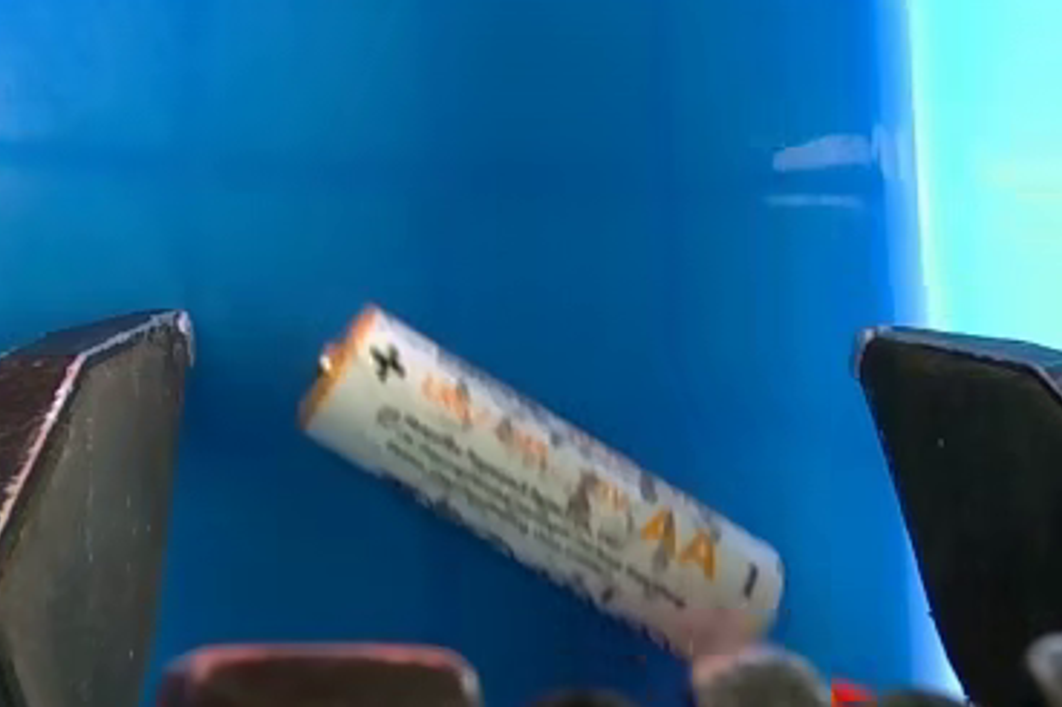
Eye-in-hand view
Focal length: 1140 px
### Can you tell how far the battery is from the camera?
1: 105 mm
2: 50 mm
1

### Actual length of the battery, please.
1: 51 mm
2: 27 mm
1

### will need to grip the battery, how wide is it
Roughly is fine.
13 mm.

